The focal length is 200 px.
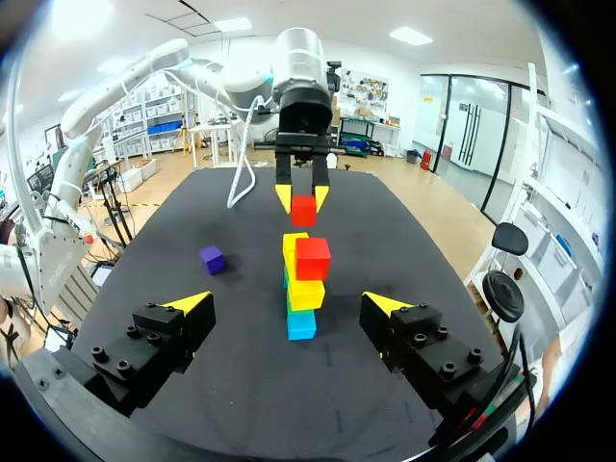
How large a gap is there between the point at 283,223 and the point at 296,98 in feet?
0.86

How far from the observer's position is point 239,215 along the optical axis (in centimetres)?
43.9

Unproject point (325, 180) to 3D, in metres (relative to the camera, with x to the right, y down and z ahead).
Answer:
(0.041, -0.060, 0.272)

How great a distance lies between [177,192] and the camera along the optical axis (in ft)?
1.70

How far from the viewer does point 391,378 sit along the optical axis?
169 mm

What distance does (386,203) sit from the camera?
528 millimetres

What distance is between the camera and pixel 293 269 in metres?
0.20

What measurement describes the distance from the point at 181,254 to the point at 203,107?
13.938ft

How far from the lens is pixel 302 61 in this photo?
0.25 m

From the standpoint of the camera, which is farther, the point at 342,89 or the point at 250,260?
the point at 342,89

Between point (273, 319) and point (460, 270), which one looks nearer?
point (273, 319)

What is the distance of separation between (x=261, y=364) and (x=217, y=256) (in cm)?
17.0

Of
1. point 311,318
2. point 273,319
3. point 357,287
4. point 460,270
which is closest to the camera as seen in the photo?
point 311,318

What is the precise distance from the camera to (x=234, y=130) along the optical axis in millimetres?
2103

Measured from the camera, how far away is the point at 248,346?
0.684ft

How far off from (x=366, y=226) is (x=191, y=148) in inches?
162.28

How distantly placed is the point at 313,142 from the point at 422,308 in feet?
0.84

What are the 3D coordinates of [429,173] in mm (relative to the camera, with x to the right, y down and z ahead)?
(2753, -1040, 3429)

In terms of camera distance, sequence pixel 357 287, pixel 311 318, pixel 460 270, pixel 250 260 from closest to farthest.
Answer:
pixel 311 318
pixel 357 287
pixel 250 260
pixel 460 270

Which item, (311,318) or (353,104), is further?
(353,104)

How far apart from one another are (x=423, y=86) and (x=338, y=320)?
5.33 meters

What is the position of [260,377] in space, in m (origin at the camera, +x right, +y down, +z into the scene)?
(-0.039, 0.170, 0.176)

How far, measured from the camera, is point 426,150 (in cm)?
357.7
